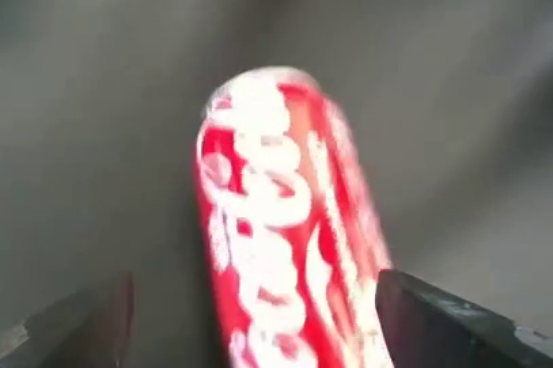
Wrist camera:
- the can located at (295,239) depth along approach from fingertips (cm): 3.8
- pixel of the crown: Crown not found.
